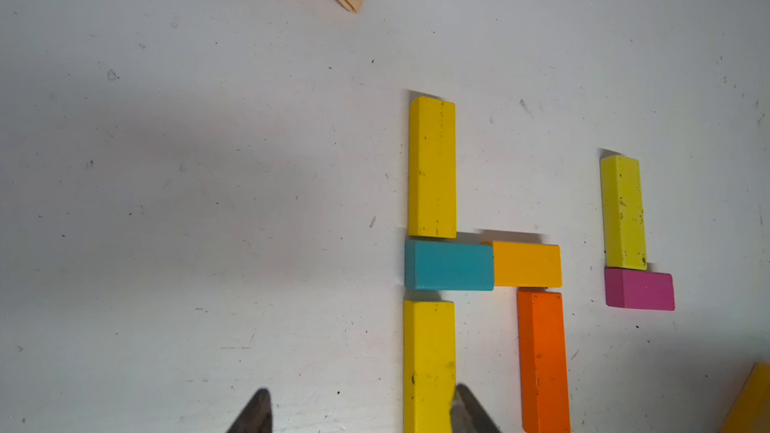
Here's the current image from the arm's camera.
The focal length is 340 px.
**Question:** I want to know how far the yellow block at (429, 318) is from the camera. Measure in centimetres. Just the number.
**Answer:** 21.2

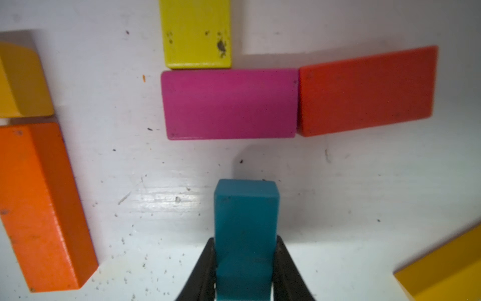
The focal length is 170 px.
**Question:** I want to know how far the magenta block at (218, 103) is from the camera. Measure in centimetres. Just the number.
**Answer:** 7.5

